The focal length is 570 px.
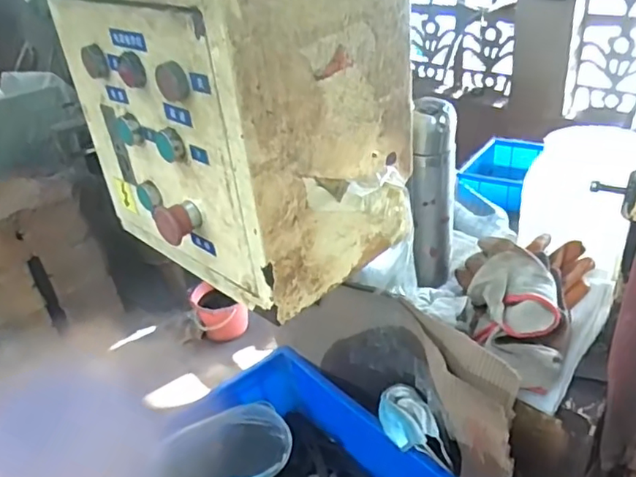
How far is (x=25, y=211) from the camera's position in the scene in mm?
1971

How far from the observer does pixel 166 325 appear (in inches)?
85.28

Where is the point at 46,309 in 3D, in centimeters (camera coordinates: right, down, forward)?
(-101.0, 26.5, 211.2)

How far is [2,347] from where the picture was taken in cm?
208.8

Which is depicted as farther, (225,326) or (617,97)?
(617,97)

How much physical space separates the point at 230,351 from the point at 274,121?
185.4 cm

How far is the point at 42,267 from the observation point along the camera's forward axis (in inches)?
81.08

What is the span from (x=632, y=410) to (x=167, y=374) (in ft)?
5.956

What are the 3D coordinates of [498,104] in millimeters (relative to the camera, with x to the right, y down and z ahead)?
(885, -656, 2790)

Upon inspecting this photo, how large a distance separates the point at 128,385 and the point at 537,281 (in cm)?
184.8

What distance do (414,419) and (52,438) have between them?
174.6 cm

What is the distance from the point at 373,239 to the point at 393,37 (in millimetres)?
193

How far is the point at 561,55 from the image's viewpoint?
8.150 feet

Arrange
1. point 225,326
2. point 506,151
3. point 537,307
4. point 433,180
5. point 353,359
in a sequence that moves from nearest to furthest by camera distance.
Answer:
1. point 537,307
2. point 433,180
3. point 353,359
4. point 506,151
5. point 225,326

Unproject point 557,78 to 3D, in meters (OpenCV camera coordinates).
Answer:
(1.070, -0.714, 2.537)

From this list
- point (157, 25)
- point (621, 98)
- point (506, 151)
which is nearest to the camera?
point (157, 25)

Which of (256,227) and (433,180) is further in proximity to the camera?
(433,180)

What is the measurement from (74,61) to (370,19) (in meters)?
0.310

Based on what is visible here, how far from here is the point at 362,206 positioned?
54.2 centimetres

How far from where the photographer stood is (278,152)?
1.464 feet

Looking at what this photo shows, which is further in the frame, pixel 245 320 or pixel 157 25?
pixel 245 320

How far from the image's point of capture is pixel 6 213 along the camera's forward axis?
194.3 centimetres

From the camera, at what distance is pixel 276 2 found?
0.399 m
